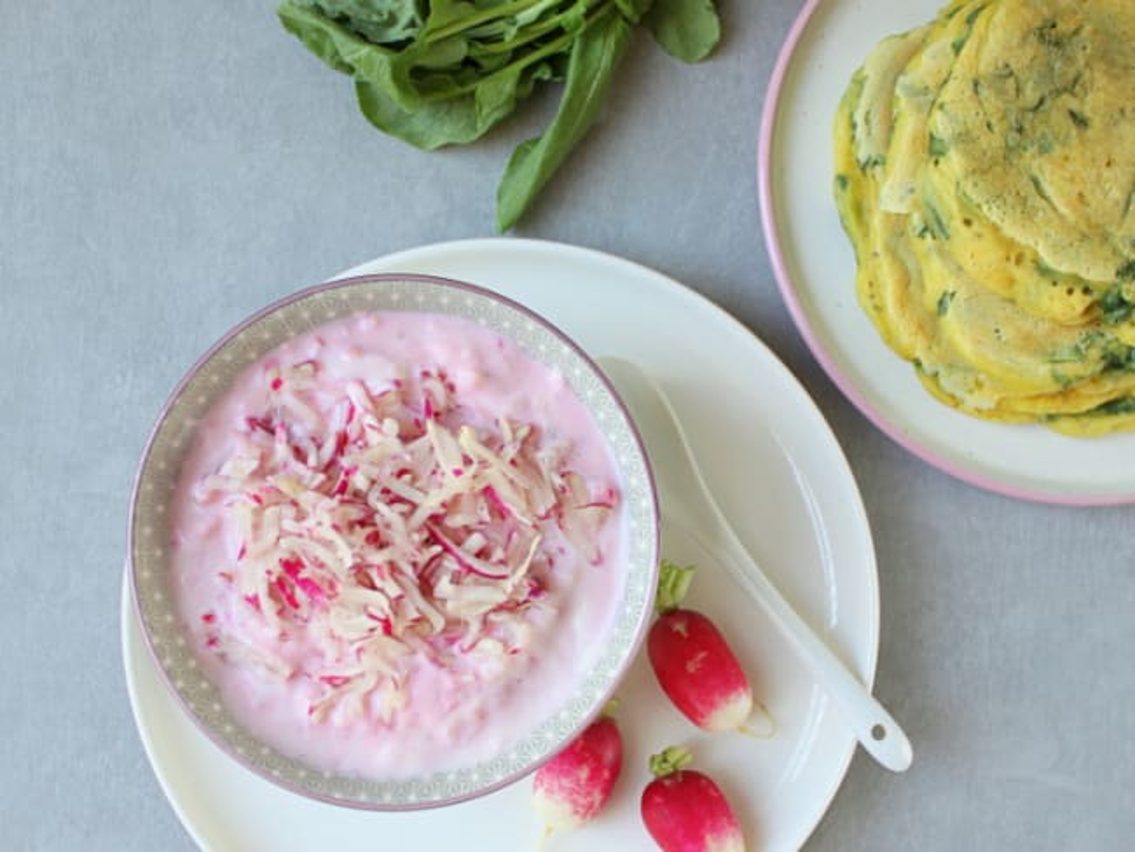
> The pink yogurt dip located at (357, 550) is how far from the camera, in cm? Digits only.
52.0
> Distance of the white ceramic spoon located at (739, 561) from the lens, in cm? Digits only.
57.0
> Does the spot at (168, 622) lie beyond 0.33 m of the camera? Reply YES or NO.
YES
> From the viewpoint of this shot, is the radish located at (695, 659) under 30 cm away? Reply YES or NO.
NO
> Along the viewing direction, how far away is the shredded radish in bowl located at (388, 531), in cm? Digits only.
52.3
